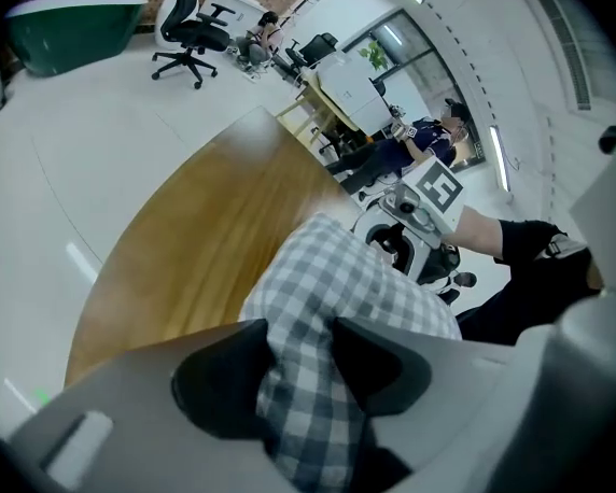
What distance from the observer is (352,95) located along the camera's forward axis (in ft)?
2.443

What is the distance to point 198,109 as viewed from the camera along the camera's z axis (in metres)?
0.836

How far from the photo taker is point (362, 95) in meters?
0.739

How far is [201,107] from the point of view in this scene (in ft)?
2.807

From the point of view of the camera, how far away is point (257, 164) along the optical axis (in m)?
0.215
